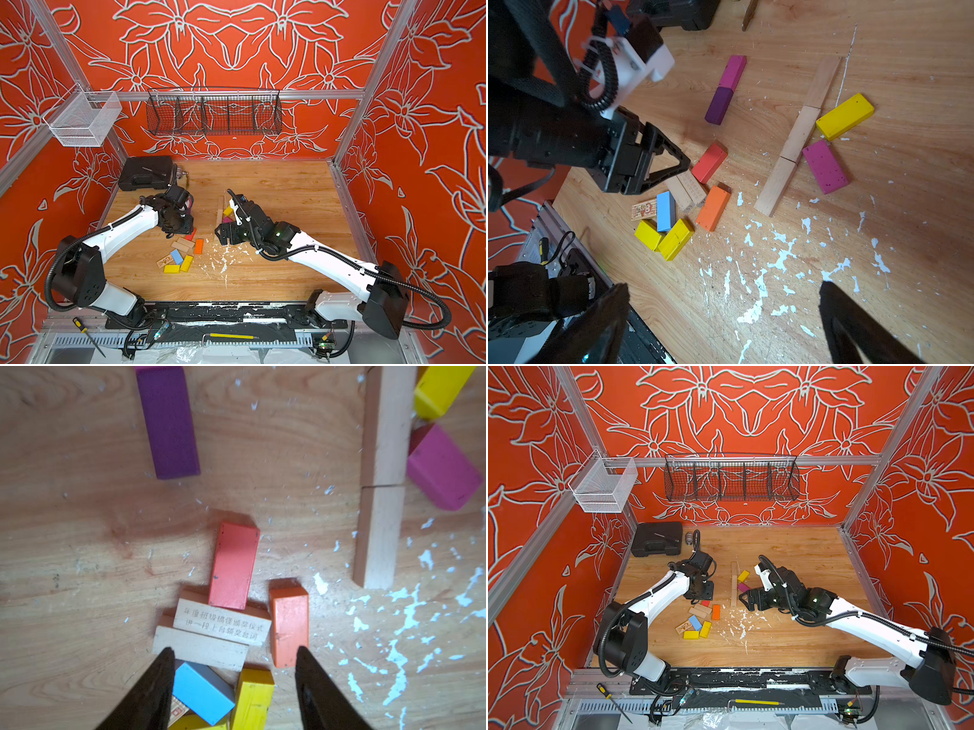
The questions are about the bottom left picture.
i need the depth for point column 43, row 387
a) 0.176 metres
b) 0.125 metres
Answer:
b
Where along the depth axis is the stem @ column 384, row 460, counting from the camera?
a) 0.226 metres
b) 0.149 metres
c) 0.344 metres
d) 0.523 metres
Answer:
b
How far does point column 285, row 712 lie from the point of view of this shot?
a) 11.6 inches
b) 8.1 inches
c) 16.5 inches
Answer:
b
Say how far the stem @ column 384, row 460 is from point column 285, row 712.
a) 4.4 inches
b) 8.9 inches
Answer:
b
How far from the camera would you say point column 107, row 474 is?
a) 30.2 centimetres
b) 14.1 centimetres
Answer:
b
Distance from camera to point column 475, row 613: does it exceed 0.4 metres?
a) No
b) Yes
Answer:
a
